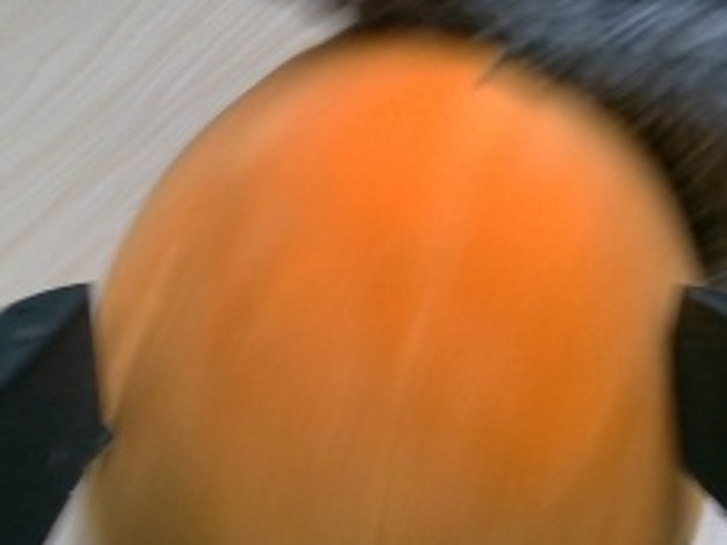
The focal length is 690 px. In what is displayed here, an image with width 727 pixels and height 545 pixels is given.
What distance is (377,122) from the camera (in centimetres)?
10.3

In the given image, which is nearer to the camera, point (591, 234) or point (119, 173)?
point (591, 234)

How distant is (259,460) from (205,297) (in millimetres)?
21

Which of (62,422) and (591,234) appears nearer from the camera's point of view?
(62,422)

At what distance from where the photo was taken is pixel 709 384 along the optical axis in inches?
3.36

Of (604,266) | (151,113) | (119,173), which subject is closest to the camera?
(604,266)

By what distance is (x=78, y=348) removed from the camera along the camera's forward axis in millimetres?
79

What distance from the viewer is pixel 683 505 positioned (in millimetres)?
93

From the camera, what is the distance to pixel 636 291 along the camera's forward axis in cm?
9.1

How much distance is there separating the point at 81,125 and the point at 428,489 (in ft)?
0.85

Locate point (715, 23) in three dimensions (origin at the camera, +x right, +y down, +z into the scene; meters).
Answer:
(0.053, -0.038, 0.108)

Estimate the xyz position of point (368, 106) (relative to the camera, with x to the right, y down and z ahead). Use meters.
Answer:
(0.001, -0.025, 0.104)

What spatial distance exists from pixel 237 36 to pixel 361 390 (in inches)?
11.45

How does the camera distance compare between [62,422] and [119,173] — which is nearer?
[62,422]

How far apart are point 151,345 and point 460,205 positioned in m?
0.05

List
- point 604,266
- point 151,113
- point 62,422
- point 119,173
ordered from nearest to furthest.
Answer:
point 62,422 < point 604,266 < point 119,173 < point 151,113

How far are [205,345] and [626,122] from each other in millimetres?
72

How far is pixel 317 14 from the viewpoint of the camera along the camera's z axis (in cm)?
35.8

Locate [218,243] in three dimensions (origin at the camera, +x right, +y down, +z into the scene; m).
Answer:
(-0.019, -0.004, 0.089)

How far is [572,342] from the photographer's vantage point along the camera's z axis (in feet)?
0.31

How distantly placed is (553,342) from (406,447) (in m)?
0.02

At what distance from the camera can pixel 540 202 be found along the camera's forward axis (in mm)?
100

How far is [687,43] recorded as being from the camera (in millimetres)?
106
